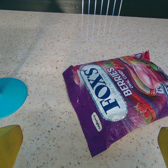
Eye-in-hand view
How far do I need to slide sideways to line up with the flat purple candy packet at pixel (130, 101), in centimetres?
right 4.9
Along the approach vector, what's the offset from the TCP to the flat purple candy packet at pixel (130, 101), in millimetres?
73
